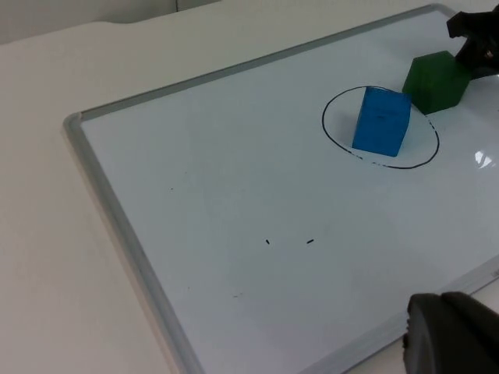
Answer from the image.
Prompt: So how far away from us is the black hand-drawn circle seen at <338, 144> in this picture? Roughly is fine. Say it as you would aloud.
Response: five hundred forty-two millimetres

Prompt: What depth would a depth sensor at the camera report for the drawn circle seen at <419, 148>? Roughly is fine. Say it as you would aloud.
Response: five hundred forty-one millimetres

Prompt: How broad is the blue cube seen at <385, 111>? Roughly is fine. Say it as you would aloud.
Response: forty-nine millimetres

